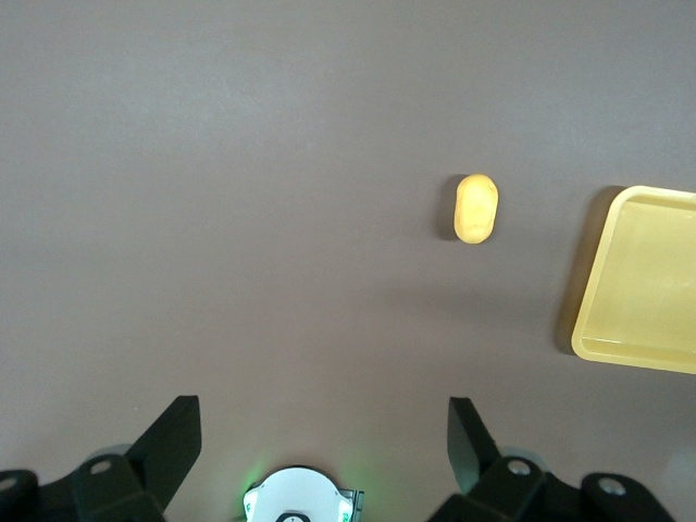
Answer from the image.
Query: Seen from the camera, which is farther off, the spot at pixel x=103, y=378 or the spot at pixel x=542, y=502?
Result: The spot at pixel x=103, y=378.
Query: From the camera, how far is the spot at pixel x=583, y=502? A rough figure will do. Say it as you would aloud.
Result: Four inches.
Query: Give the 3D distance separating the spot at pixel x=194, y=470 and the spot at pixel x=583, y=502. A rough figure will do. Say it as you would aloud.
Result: Thirty inches.
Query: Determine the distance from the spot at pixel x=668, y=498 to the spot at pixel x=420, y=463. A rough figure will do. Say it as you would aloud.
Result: Sixteen inches.
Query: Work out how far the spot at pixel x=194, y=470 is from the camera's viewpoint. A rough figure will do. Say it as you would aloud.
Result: Twenty-eight inches.
